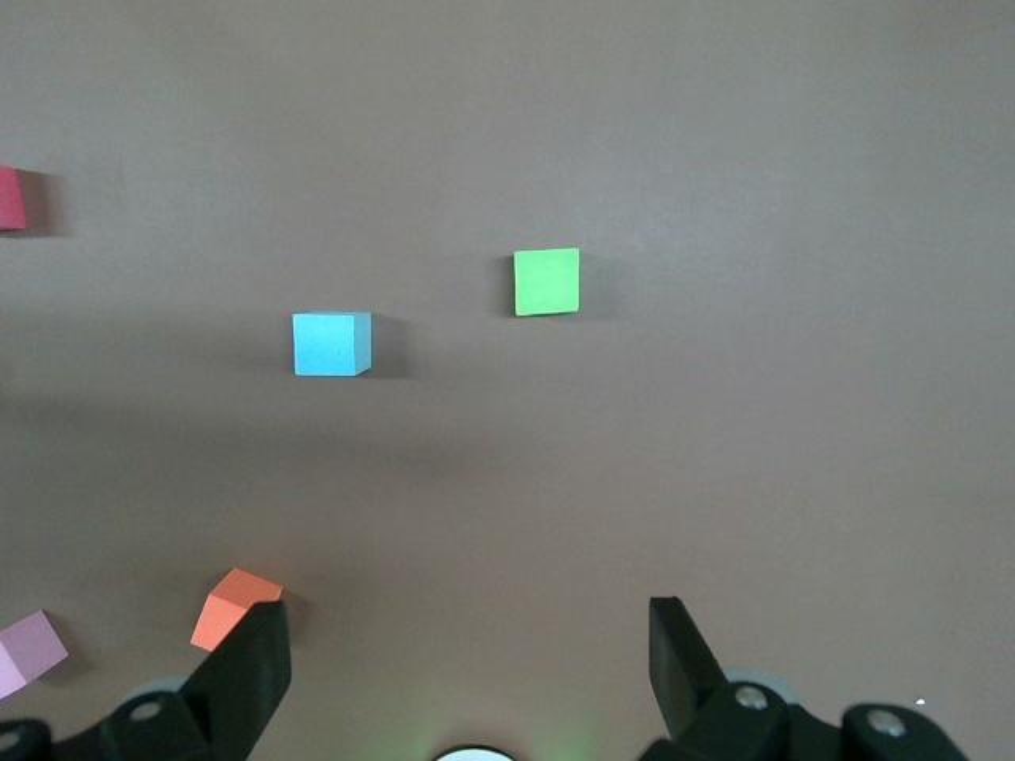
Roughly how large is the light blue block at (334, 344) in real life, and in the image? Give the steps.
True span ≈ 7.2 cm
Edges: (294, 344), (370, 344)
Apparent span = 370 − 294 = 76 px
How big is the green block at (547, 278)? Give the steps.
True span ≈ 5.9 cm
Edges: (547, 249), (547, 313)
Apparent span = 313 − 249 = 64 px
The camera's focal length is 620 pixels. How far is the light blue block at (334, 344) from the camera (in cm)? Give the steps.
Distance from the camera = focal length × true span / apparent span = 620 × 7.2 / 76 = 58.7 cm
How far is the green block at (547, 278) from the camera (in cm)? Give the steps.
Distance from the camera = focal length × true span / apparent span = 620 × 5.9 / 64 = 57.2 cm
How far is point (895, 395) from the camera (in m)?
0.634
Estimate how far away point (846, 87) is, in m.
0.583
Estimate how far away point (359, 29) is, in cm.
59.3
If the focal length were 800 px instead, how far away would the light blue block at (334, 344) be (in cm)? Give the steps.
Distance from the camera = focal length × true span / apparent span = 800 × 7.2 / 76 = 75.8 cm
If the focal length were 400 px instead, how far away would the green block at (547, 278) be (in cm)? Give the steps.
Distance from the camera = focal length × true span / apparent span = 400 × 5.9 / 64 = 36.9 cm
